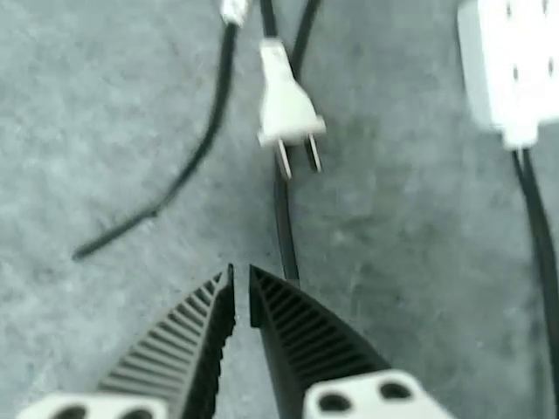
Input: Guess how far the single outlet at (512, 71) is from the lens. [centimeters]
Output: Estimated at 13.8 centimeters.
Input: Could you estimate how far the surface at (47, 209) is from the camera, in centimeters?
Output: Its depth is about 15.1 centimeters.
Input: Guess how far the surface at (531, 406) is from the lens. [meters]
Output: It's about 0.151 meters away.
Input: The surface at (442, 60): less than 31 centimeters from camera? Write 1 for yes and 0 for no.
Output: 1
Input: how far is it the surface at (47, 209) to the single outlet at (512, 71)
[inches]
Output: Close to 6.9 inches.
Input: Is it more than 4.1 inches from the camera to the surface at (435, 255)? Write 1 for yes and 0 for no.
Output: 1
